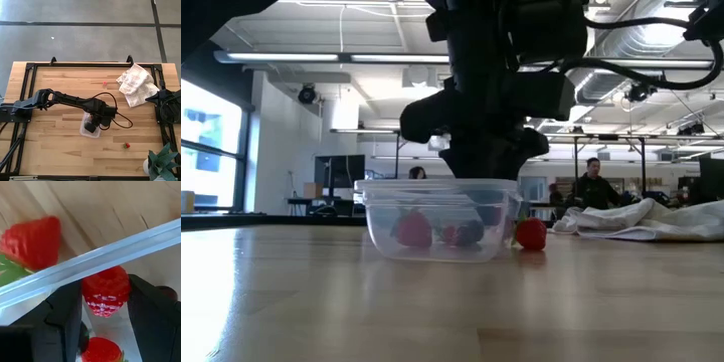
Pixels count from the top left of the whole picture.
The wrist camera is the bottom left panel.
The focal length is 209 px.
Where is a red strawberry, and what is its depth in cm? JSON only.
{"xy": [105, 291], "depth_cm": 9.4}
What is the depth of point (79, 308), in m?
0.09
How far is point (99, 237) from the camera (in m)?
0.13
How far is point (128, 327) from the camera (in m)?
0.13
